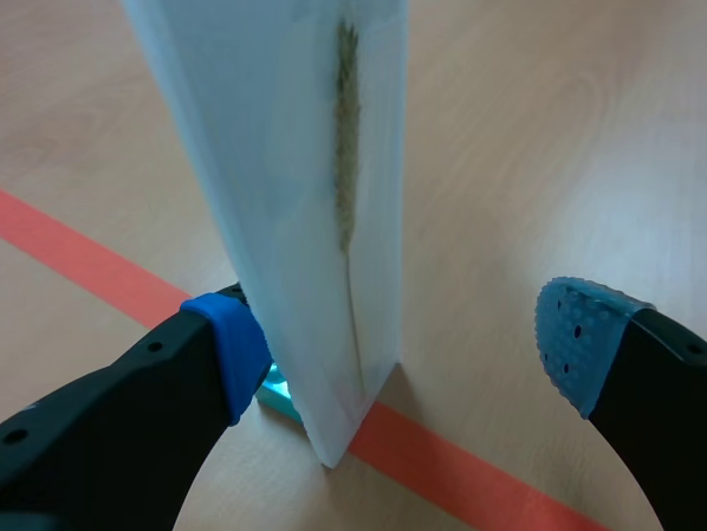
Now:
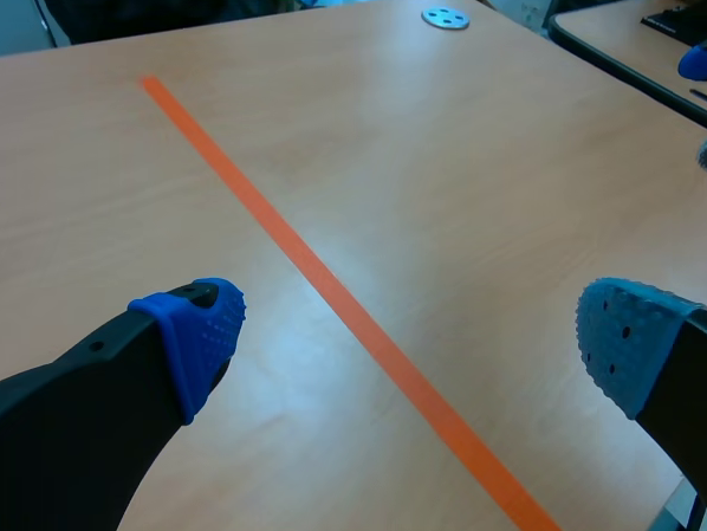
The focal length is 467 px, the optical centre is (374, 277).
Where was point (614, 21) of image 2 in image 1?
out of view
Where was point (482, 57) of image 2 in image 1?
out of view
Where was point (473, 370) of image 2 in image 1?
[543, 394]
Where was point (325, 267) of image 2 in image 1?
hidden
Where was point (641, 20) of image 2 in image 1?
out of view
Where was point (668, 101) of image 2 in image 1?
out of view
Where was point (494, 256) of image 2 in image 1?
[478, 167]
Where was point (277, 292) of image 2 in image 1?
hidden
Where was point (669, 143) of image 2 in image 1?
out of view
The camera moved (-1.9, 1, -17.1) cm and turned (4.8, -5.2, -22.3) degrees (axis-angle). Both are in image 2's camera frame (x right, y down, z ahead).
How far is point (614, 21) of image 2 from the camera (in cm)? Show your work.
In image 1: out of view, so can't triangulate
Estimated depth ~ 79.7 cm
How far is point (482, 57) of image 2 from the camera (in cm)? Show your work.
In image 1: out of view, so can't triangulate
Estimated depth ~ 60.9 cm
